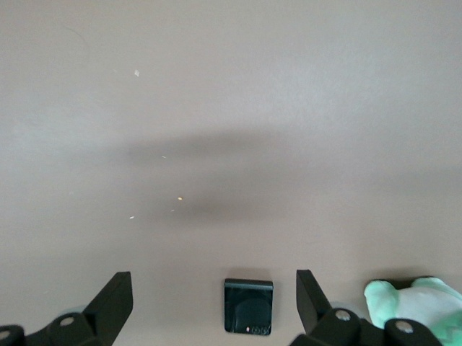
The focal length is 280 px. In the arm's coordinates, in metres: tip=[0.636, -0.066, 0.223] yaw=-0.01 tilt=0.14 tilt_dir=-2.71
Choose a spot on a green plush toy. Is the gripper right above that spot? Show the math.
Green plush toy: at (412, 302)
Going straight down, the gripper lands at: (243, 188)
Gap right in the image ≈ 0.205 m
Gap up in the image ≈ -0.121 m
Image right, in the arm's axes = (cos(yaw), sin(yaw)) = (cos(-0.01), sin(-0.01)) = (1.000, -0.010)
Image up, in the arm's axes = (-sin(yaw), cos(yaw)) = (0.010, 1.000)
Move = gap right · image right + gap up · image up = 0.205 · (1.000, -0.010) + (-0.121) · (0.010, 1.000) = (0.204, -0.123) m
Goal = tip + move = (0.636, -0.066) + (0.204, -0.123) = (0.840, -0.189) m
Length of the move = √(0.204² + (-0.123)²) = 0.238 m
Lined up (within 0.02 m)? 0.238 ≥ 0.02, so no
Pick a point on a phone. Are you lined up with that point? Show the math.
Phone: at (249, 307)
Going straight down, the gripper lands at: (243, 188)
Gap right in the image ≈ 0.009 m
Gap up in the image ≈ -0.178 m
Image right, in the arm's axes = (cos(yaw), sin(yaw)) = (cos(-0.01), sin(-0.01)) = (1.000, -0.010)
Image up, in the arm's axes = (-sin(yaw), cos(yaw)) = (0.010, 1.000)
Move = gap right · image right + gap up · image up = 0.009 · (1.000, -0.010) + (-0.178) · (0.010, 1.000) = (0.007, -0.178) m
Goal = tip + move = (0.636, -0.066) + (0.007, -0.178) = (0.643, -0.244) m
Length of the move = √(0.007² + (-0.178)²) = 0.178 m
Lined up (within 0.02 m)? 0.178 ≥ 0.02, so no
